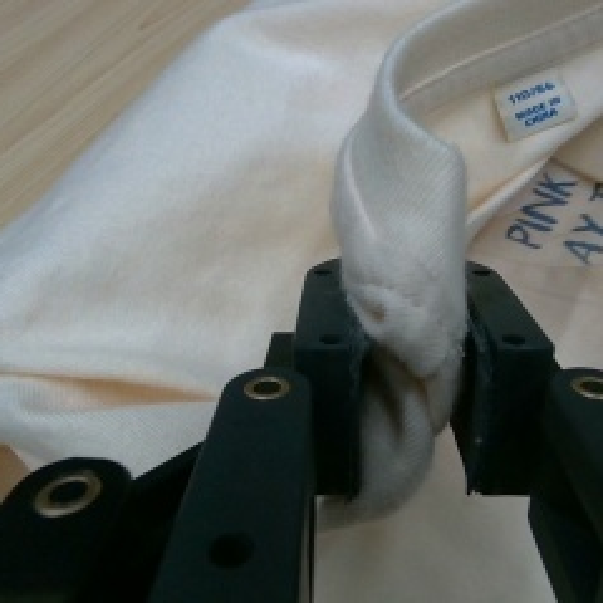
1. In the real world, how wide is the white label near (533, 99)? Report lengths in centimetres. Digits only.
1.0
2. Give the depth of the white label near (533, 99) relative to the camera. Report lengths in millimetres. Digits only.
105
